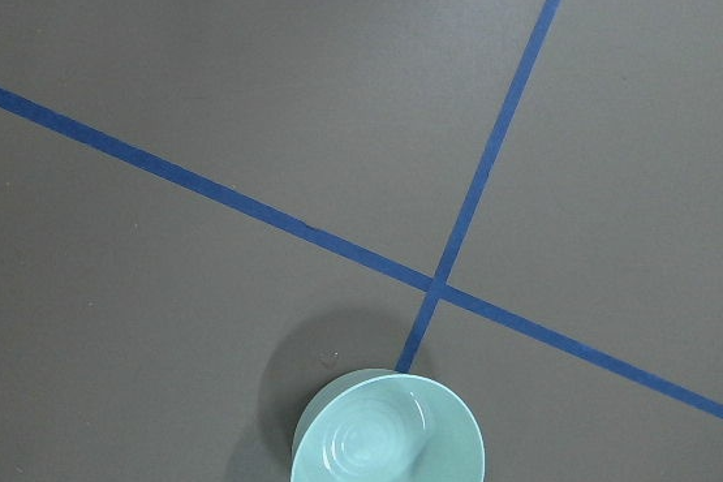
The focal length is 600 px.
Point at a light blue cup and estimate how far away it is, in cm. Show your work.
Position in the image: (388, 444)
Opposite edges: (293, 442), (481, 442)
Span in pixels = 481 - 293 = 188 px
Physical span ~ 11.4 cm
Distance from the camera = focal length * physical span / span in pixels = 600 * 11.4 / 188 = 36.4 cm
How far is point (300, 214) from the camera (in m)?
0.374
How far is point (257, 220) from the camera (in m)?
0.369
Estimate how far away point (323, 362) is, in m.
0.384
